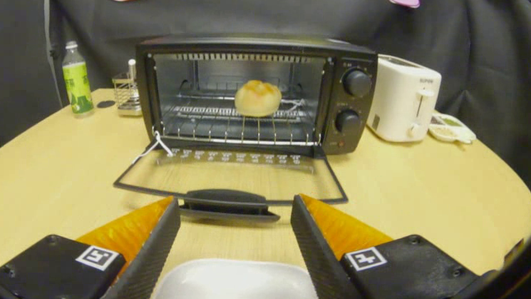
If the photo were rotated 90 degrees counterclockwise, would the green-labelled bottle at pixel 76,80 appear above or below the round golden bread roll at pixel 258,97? below
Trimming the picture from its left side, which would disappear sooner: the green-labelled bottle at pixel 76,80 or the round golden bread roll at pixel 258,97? the green-labelled bottle
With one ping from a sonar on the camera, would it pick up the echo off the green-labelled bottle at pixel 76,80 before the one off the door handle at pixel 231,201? no
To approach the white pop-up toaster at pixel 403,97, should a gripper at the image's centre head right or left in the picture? right
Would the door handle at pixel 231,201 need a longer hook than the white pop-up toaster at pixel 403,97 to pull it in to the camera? no
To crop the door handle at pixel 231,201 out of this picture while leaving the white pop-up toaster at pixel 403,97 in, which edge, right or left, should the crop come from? left
